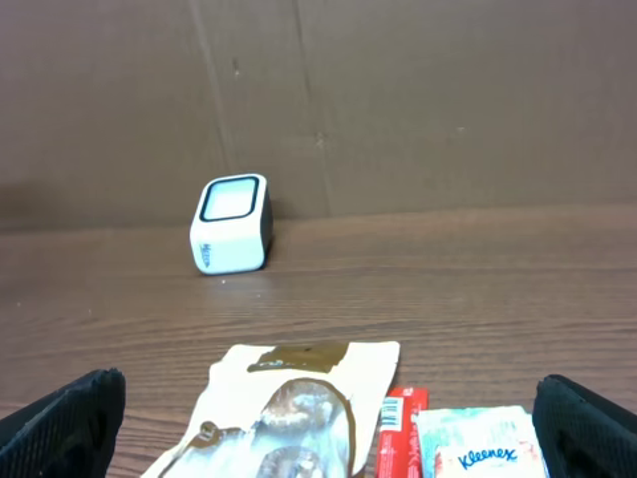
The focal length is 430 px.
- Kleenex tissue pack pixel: <481, 445>
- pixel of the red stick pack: <400, 432>
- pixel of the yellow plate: Not found.
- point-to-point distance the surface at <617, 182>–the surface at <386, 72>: 333 mm.
